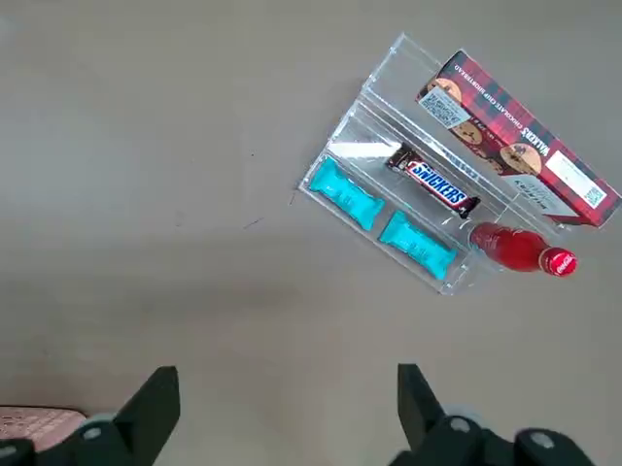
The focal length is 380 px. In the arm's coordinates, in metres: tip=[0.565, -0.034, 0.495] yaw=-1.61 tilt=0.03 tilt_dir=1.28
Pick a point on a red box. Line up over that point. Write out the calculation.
Red box: at (518, 135)
Spot straight below the gripper: (315, 235)
Offset right in the picture: about 0.215 m
Offset up in the picture: about 0.129 m
Picture right, in the arm's axes = (cos(yaw), sin(yaw)) = (cos(-1.61), sin(-1.61)) = (-0.039, -0.999)
Picture up, in the arm's axes = (-sin(yaw), cos(yaw)) = (0.999, -0.039)
Move = offset right * picture right + offset up * picture up = 0.215 * (-0.039, -0.999) + 0.129 * (0.999, -0.039) = (0.120, -0.220) m
New position = tip + move = (0.565, -0.034) + (0.120, -0.220) = (0.685, -0.254) m
Length of the move = sqrt(0.120^2 + (-0.220)^2) = 0.251 m
Lined up before the move (within 0.02 m)? 0.251 >= 0.02, so no
